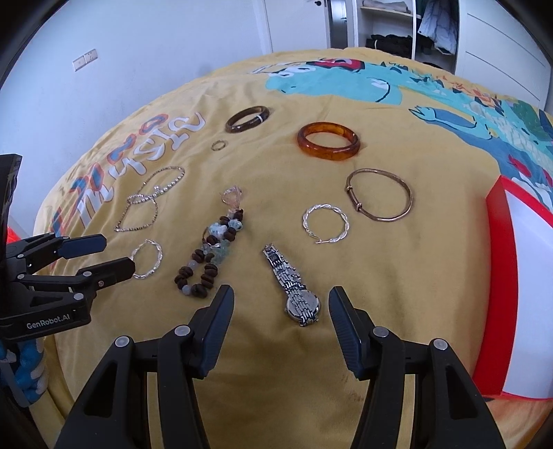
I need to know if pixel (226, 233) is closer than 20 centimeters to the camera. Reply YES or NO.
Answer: YES
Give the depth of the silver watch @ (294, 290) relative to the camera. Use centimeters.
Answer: 14 centimeters
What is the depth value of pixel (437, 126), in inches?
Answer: 9 inches
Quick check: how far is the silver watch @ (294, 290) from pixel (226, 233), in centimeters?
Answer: 7 centimeters
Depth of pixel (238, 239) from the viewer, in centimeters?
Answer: 17 centimeters
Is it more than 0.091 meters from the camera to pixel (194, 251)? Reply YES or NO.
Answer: YES
